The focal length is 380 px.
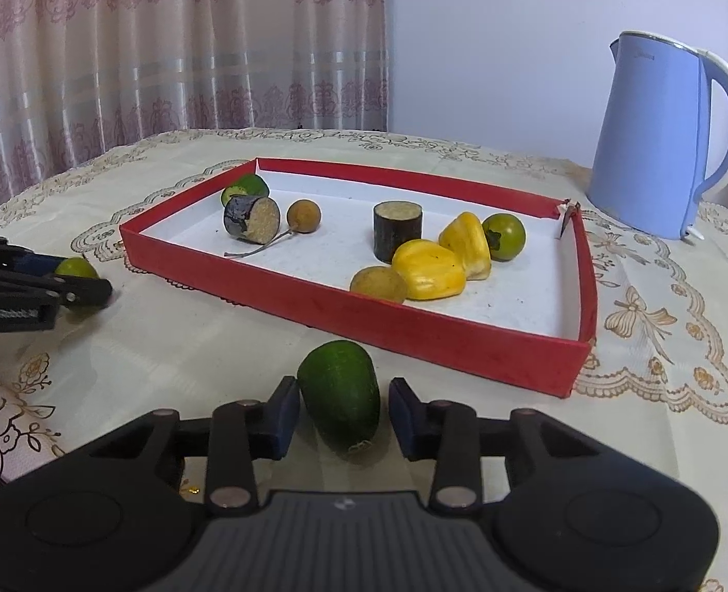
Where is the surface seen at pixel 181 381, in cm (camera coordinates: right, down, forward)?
(-9.0, 4.3, 17.2)

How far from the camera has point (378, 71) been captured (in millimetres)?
1236

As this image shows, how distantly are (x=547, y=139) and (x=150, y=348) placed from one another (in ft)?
3.831

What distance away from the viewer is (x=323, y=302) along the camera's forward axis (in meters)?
0.190

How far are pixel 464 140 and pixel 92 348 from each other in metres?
1.241

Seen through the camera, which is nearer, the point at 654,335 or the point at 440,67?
the point at 654,335

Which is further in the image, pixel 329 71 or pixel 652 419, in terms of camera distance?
pixel 329 71

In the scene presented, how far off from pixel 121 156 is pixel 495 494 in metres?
0.788

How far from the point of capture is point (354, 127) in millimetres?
1319

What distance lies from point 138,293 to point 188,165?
0.344 m

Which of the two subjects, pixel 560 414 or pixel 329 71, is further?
pixel 329 71

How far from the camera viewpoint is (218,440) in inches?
2.85

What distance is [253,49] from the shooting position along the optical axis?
906mm

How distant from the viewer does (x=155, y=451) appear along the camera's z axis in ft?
0.211

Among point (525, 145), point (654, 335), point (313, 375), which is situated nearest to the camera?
point (313, 375)

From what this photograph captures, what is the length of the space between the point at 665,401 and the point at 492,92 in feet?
3.756

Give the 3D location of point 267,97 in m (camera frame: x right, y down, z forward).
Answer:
(-0.280, -0.592, 1.013)

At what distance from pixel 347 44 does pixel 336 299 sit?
1.290 m

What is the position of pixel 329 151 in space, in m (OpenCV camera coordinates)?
(-0.048, -0.206, 0.520)

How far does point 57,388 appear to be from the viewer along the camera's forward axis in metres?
0.155

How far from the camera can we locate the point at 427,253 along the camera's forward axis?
0.231 meters

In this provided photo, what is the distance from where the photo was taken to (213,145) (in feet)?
1.939

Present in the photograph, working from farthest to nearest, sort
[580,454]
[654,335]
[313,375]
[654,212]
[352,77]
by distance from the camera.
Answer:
1. [352,77]
2. [654,212]
3. [654,335]
4. [313,375]
5. [580,454]
